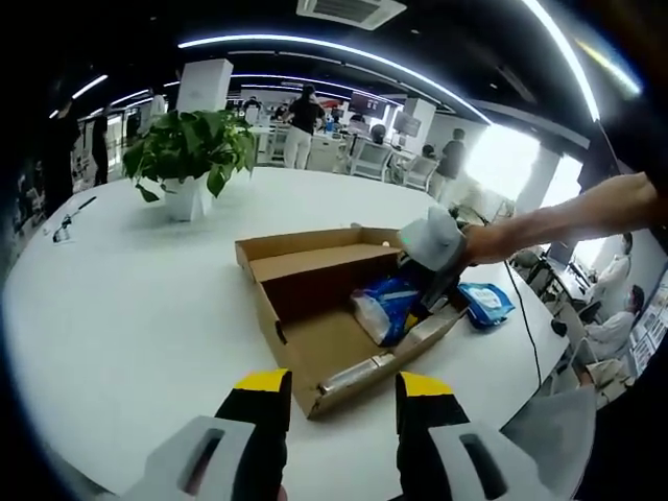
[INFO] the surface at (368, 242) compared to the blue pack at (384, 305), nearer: The blue pack at (384, 305)
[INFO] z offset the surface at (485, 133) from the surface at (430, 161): 95.2 centimetres
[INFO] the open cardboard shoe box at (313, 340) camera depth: 30.1 centimetres
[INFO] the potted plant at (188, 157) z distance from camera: 32.9 centimetres
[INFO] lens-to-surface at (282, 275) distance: 27.0 centimetres
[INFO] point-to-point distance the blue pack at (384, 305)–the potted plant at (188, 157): 48.4 centimetres
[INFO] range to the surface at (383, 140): 239.3 centimetres
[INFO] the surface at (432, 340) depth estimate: 31.3 centimetres
